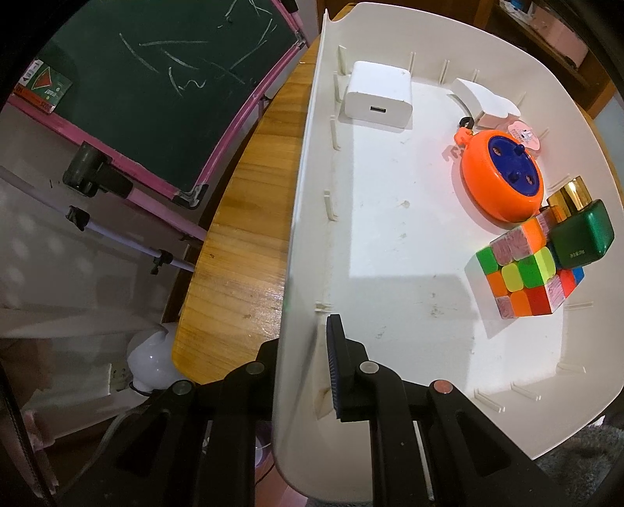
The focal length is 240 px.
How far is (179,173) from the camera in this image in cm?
30.4

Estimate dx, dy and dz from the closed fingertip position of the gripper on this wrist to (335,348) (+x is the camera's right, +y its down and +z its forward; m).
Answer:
(0.009, 0.000, -0.040)

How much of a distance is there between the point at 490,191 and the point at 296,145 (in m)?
0.153

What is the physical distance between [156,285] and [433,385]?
0.828 meters

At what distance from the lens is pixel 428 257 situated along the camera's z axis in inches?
5.77

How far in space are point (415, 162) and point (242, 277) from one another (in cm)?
15.5

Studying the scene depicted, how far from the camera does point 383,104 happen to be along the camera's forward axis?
152 millimetres

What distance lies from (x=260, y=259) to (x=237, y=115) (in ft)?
1.109

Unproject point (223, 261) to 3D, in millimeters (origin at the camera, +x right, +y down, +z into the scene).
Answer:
(-64, 0, 164)

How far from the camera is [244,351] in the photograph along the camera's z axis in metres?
0.149

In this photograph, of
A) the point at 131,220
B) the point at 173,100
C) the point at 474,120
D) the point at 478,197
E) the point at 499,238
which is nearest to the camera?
the point at 499,238

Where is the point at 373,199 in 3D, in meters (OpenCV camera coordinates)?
(0.042, -0.042, 0.158)

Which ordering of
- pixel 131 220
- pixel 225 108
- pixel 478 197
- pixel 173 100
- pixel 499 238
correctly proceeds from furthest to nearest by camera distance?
pixel 131 220
pixel 225 108
pixel 173 100
pixel 478 197
pixel 499 238

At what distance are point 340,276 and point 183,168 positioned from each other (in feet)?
1.002

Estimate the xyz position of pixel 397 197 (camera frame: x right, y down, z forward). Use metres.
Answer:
(0.060, -0.045, 0.157)

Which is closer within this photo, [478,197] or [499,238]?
[499,238]

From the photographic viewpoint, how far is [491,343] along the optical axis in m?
0.128

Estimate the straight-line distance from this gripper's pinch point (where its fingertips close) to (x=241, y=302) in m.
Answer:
0.055

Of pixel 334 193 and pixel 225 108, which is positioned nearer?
pixel 334 193

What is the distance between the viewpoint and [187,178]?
318 mm

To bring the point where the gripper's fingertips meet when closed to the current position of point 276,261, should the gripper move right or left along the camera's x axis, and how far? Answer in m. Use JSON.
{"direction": "left", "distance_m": 0.024}

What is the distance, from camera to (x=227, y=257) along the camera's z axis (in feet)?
0.540

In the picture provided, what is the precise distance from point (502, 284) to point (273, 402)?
0.152 meters

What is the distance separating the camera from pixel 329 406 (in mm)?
127

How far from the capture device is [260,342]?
5.89 inches

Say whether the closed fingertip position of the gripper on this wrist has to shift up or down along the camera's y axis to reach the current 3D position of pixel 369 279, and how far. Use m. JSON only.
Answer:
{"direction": "up", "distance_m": 0.023}

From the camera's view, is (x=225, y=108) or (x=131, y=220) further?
(x=131, y=220)
